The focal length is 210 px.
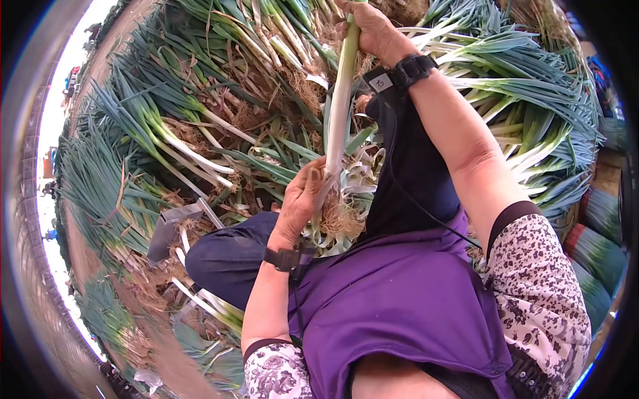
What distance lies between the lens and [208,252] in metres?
0.386

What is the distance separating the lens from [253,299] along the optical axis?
0.999 feet

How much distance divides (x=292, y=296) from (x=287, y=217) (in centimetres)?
17.3

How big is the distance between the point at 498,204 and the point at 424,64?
0.195 meters

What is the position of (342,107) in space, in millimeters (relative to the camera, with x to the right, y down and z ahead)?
(28, -148, 285)

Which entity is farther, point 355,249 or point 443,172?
point 355,249

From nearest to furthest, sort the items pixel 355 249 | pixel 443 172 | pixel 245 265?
pixel 443 172 < pixel 355 249 < pixel 245 265

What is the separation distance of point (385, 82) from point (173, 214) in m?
0.654

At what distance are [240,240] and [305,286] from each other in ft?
0.639

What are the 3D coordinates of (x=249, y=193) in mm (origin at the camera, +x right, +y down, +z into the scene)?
(-304, -46, 798)

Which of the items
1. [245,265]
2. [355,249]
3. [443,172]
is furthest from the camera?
[245,265]

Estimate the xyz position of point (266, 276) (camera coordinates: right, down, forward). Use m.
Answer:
(-0.093, 0.116, 0.309)

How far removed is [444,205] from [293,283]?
0.314m

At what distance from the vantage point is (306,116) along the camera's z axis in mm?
665

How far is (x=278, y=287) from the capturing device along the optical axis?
0.311 meters

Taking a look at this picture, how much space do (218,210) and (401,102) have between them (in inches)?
34.67

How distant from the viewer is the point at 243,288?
0.378 meters

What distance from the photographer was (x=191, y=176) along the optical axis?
2.730ft

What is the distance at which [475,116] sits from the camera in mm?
194

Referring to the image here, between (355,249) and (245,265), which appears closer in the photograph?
(355,249)

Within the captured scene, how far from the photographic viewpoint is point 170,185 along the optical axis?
78.3cm

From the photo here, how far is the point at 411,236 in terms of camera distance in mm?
315

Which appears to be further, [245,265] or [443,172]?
[245,265]
